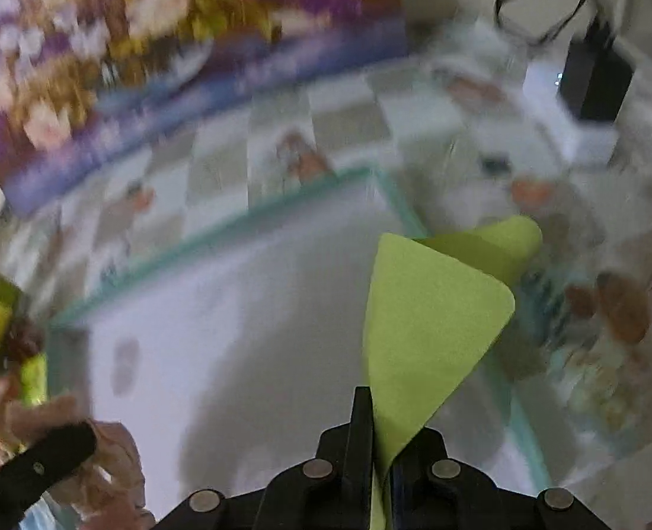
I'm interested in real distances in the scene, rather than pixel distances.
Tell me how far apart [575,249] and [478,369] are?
0.113m

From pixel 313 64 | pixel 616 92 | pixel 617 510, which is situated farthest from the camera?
pixel 313 64

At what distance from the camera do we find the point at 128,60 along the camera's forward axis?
0.317m

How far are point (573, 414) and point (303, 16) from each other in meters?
0.408

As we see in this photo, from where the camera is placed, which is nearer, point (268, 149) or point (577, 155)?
point (577, 155)

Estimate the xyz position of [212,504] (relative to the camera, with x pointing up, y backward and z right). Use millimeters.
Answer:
(-49, -62, -26)

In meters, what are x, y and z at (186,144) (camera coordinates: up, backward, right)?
(0.131, -0.358, -0.152)

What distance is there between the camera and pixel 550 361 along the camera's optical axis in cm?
17.0

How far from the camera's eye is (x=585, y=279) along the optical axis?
7.41 inches

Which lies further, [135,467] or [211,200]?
[211,200]

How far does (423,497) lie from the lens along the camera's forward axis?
6.6 cm

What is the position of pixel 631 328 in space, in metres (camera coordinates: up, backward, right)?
(-0.035, -0.164, 0.187)

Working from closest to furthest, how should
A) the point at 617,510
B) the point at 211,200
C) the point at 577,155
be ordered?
the point at 617,510 < the point at 577,155 < the point at 211,200

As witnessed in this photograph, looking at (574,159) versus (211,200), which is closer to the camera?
(574,159)

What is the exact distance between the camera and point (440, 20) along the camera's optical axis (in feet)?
1.267

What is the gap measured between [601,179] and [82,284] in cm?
47.0

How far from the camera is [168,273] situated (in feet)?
0.826

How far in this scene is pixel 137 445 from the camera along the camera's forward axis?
20.2cm

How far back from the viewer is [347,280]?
22.3 centimetres

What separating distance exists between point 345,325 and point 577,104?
0.781 ft

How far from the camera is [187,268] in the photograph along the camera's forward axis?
0.835ft

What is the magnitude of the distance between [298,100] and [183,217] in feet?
0.534

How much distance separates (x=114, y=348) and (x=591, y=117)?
41.0 cm
